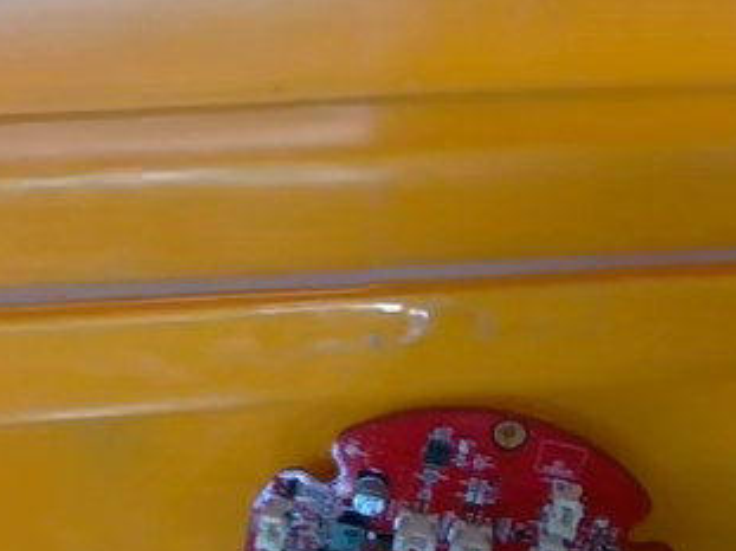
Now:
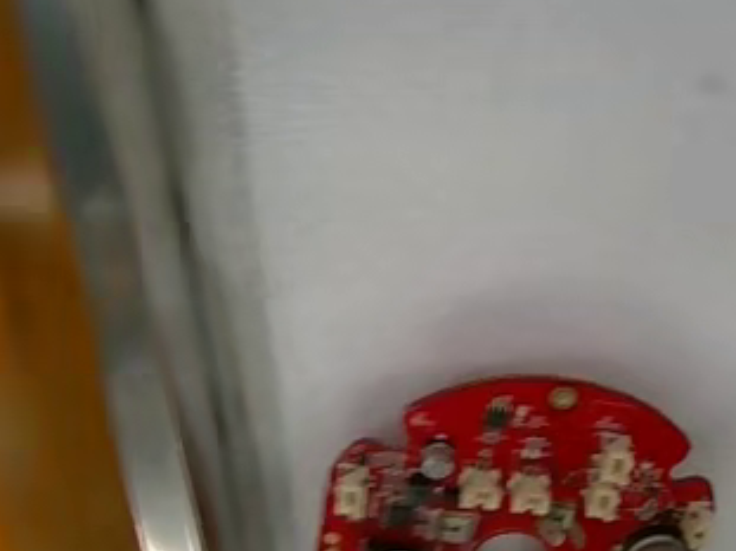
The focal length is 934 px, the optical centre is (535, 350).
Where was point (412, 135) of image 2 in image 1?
out of view
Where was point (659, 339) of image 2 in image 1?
out of view
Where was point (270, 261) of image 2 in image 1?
out of view
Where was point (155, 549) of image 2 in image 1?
out of view
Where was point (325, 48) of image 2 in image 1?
out of view
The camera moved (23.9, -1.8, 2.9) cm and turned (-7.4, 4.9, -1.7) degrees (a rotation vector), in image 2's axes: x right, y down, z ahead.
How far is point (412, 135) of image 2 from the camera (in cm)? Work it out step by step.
In image 1: out of view, so can't triangulate
Depth ≈ 18.7 cm
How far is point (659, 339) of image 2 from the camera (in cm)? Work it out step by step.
In image 1: out of view, so can't triangulate
Depth ≈ 21.5 cm
